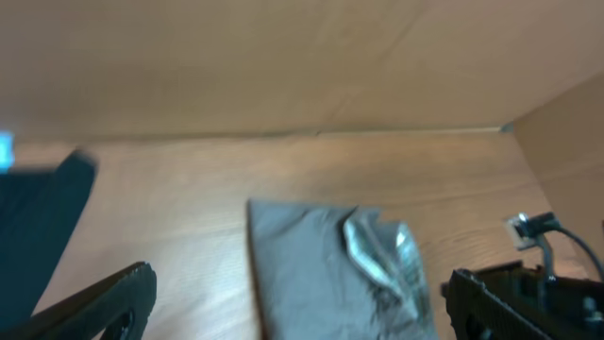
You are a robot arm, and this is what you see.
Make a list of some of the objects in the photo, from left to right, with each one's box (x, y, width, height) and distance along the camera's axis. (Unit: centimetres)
1. dark green object: [0, 152, 95, 179], 39.0 cm
2. gray folded cloth: [248, 200, 188, 140], 47.3 cm

